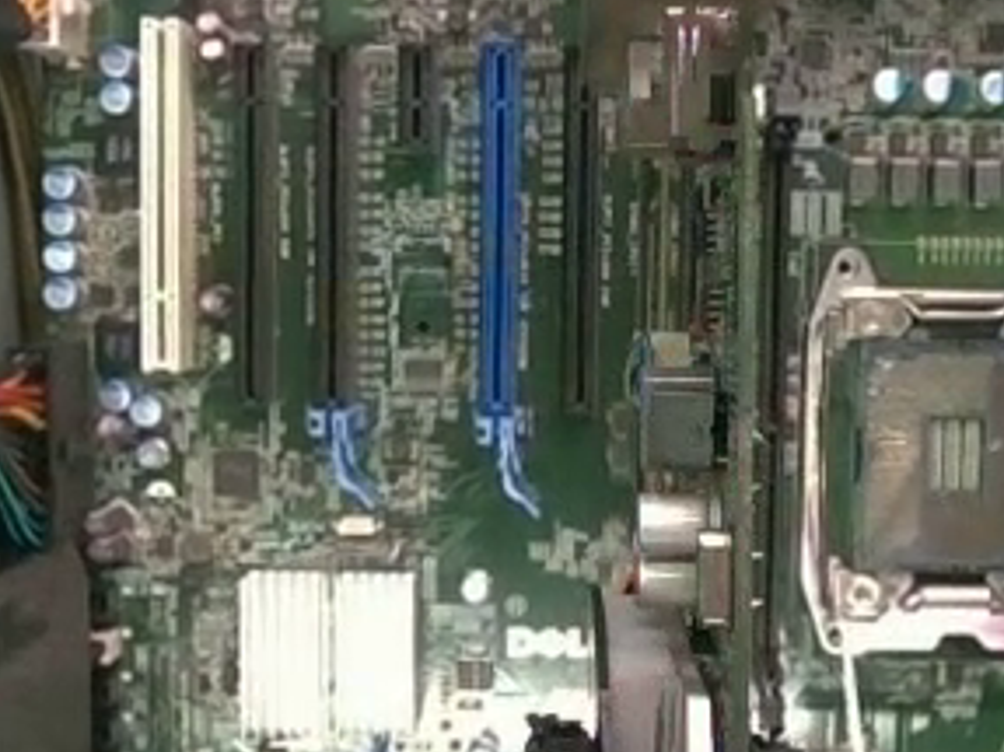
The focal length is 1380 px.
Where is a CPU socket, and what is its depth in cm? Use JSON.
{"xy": [953, 403], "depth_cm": 34.8}
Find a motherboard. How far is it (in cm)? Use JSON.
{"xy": [928, 334], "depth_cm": 34.7}
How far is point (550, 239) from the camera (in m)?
0.345
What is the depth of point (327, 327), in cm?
34.3
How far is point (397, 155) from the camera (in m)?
0.345
